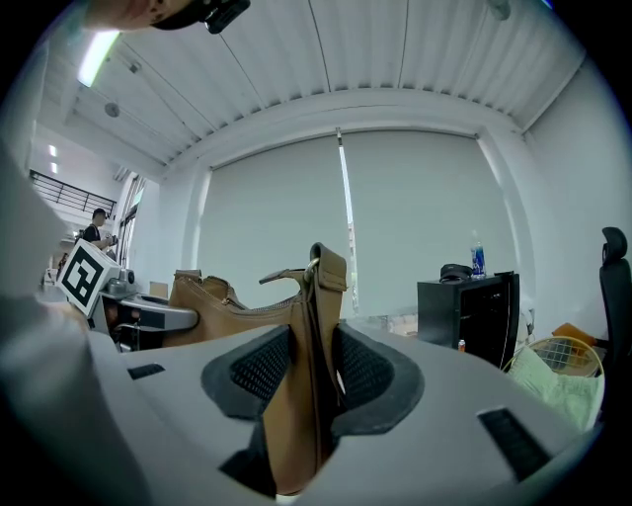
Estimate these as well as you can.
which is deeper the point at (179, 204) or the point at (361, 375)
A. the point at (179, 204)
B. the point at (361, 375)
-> A.
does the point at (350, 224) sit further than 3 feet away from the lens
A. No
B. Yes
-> B.
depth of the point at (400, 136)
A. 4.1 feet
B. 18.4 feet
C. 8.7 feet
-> A.
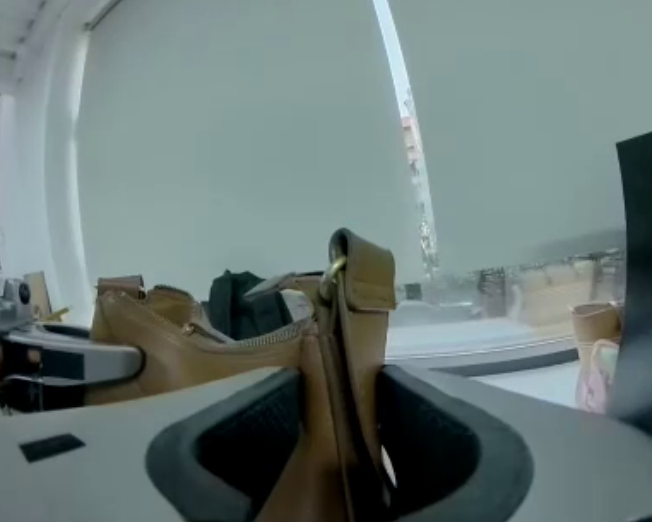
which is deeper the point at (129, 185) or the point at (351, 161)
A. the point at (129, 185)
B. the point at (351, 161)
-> A.
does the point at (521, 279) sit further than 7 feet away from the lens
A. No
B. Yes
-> A.
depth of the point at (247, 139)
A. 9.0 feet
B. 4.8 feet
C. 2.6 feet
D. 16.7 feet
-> C.
